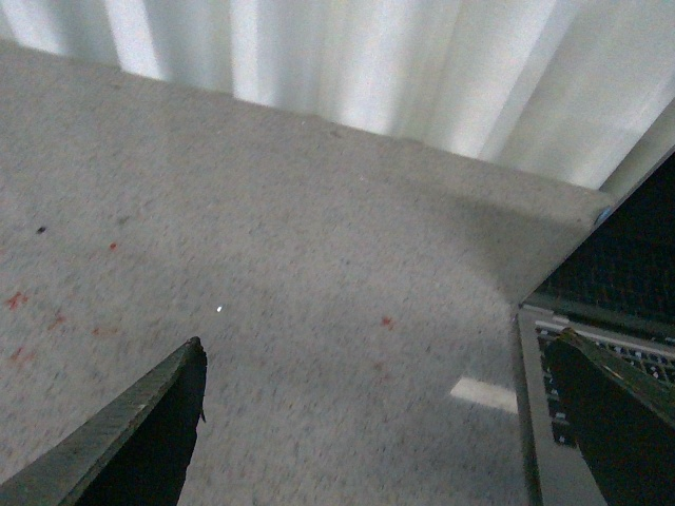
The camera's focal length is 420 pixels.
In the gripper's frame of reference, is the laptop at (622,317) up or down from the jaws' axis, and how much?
down by 15.0 cm
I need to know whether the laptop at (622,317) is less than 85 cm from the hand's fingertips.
yes
